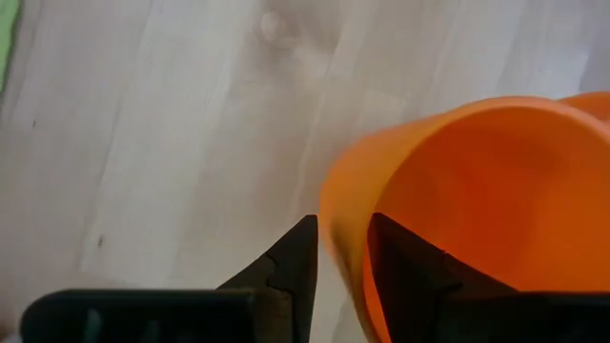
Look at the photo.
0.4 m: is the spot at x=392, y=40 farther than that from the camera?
no

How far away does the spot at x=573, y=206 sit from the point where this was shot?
The distance from the camera to the spot at x=573, y=206 is 10.3 cm.

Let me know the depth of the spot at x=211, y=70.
In camera coordinates, the spot at x=211, y=70 has a depth of 15.9 cm.

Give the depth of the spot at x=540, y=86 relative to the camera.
The estimated depth of the spot at x=540, y=86 from the camera is 18.9 cm.

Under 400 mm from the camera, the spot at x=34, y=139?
yes

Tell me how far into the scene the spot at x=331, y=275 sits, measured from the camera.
The spot at x=331, y=275 lies at roughly 17.5 cm from the camera.

